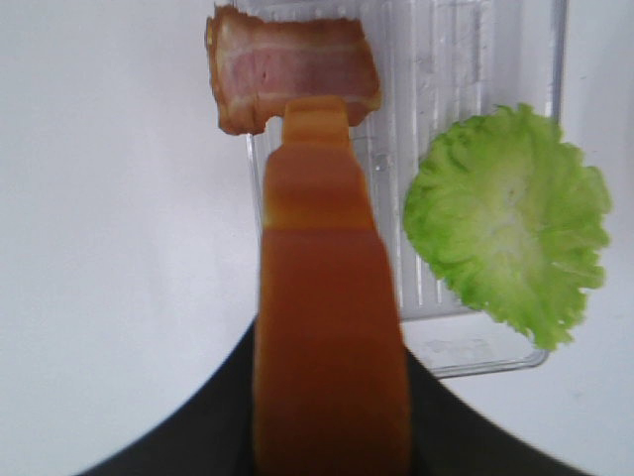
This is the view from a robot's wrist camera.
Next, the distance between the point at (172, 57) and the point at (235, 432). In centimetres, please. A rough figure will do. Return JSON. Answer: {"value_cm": 21}
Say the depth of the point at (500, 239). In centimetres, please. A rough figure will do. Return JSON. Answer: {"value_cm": 25}
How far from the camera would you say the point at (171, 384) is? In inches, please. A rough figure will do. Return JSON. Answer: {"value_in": 11}
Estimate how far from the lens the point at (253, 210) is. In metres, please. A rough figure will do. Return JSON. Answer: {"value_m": 0.26}
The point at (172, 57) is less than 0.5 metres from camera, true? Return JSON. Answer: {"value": true}
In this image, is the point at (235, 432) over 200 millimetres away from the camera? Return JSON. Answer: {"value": false}
